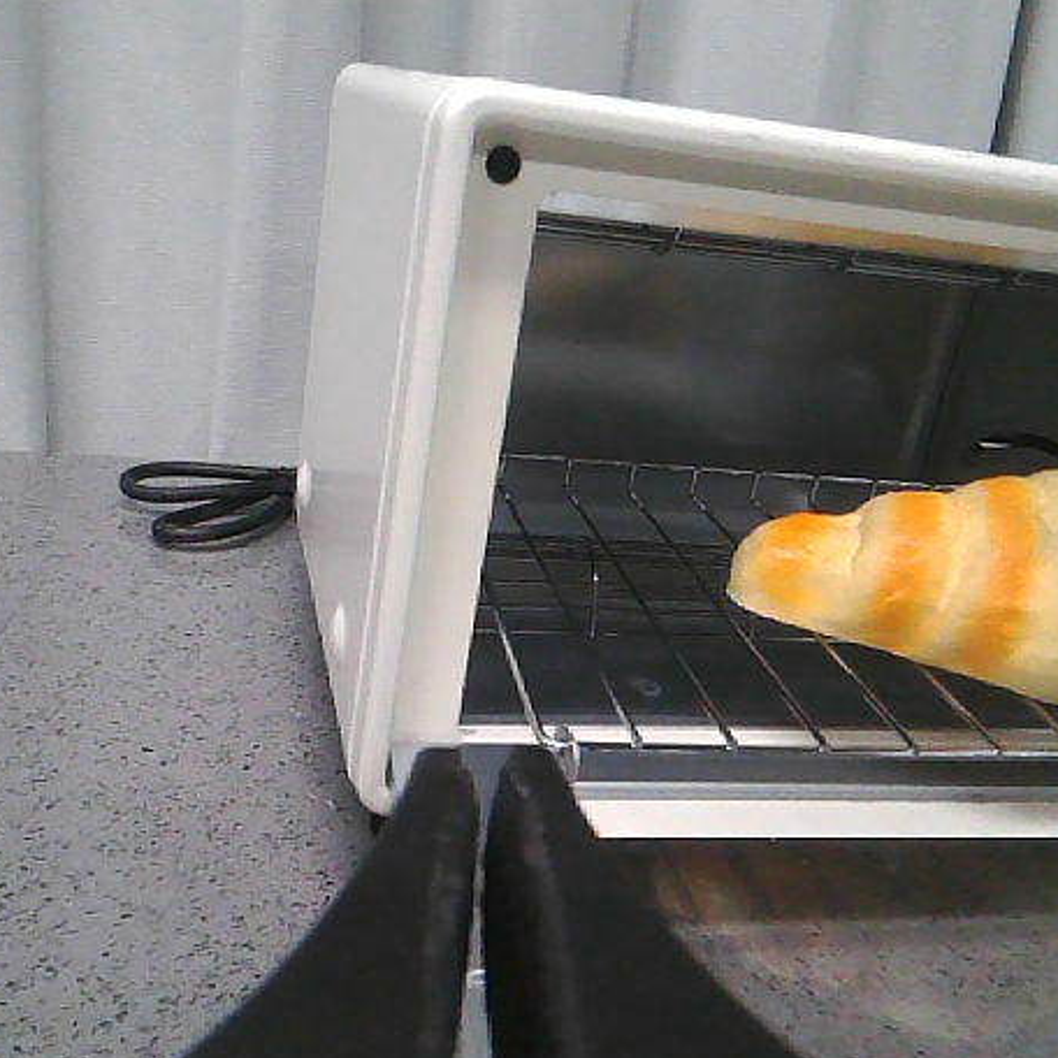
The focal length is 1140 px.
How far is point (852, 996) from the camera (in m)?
0.290
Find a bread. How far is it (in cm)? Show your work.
Location: (1035, 585)
Edges: (978, 679), (982, 482)
Span in the image = sqrt((982 - 978)**2 + (679 - 482)**2) = 197 px
True span ~ 5.3 cm
Distance = focal length * true span / span in the image = 1140 * 5.3 / 197 = 30.7 cm
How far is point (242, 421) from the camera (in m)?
0.605
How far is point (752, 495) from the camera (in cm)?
51.5
